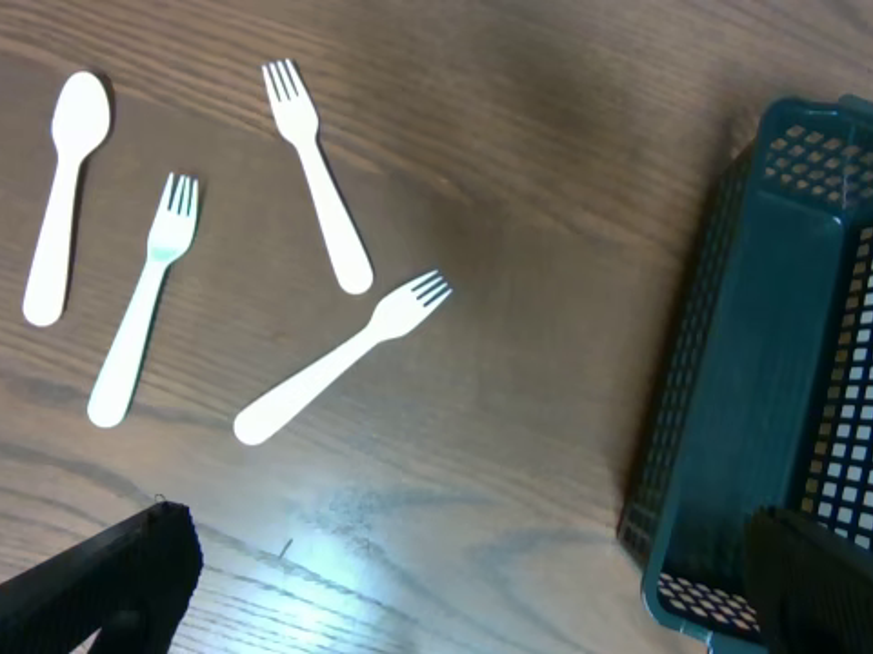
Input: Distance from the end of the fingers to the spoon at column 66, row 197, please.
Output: 15.3 in
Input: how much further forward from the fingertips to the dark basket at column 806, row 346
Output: 11.2 in
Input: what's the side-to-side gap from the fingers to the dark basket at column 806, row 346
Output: 9.2 in right
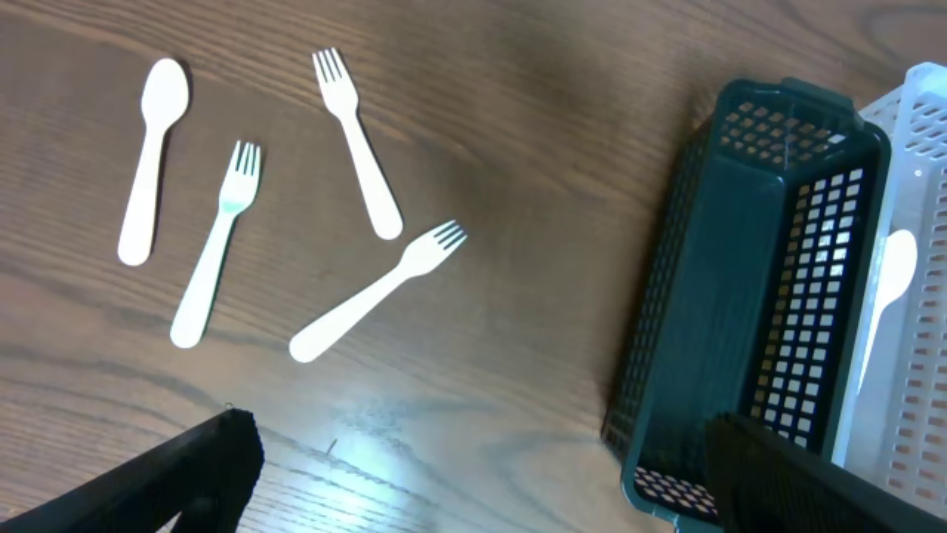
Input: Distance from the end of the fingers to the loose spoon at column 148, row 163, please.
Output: 15.3 in
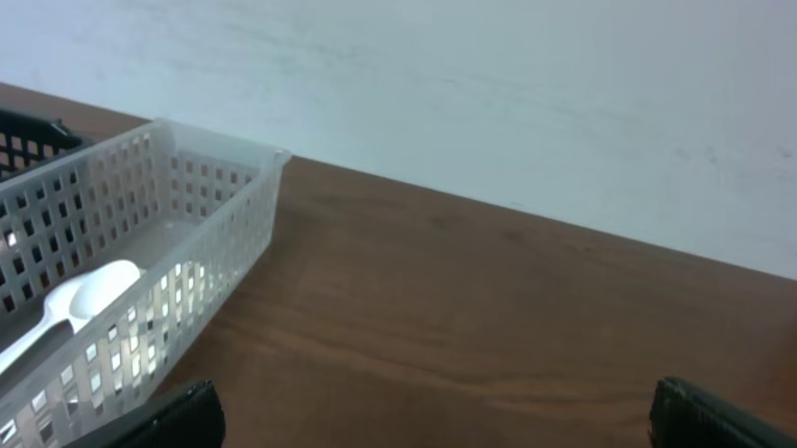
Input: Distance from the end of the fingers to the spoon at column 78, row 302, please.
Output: 12.1 in
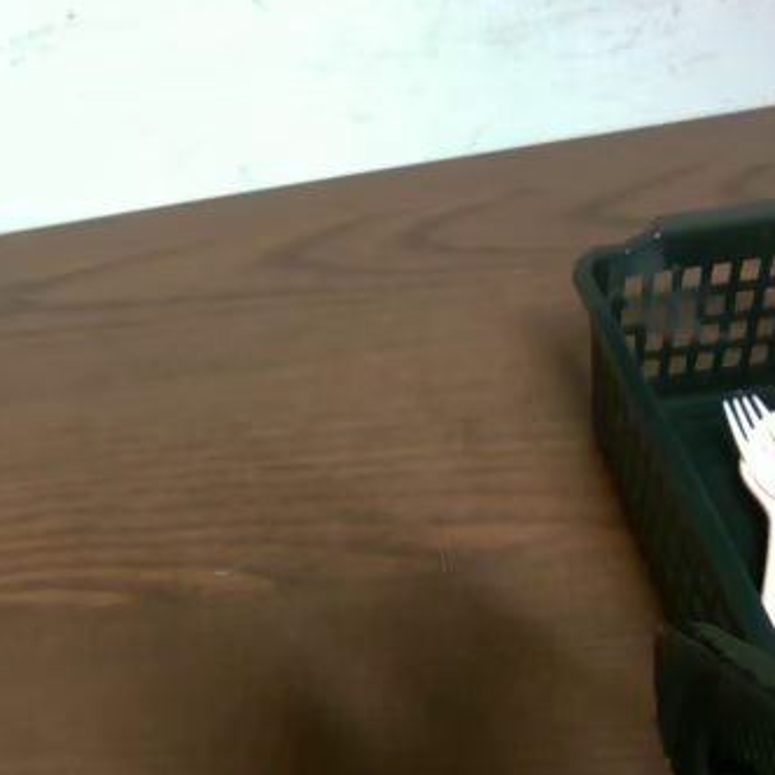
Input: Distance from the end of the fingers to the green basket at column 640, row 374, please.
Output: 8.7 in
